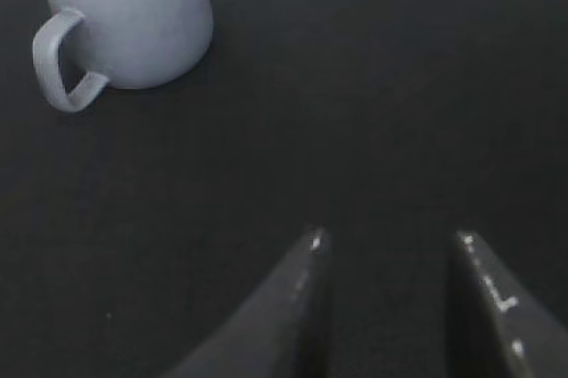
Horizontally, the grey mug is offset from the gripper to the left.
The range from the camera to the grey mug is 35.5 cm.
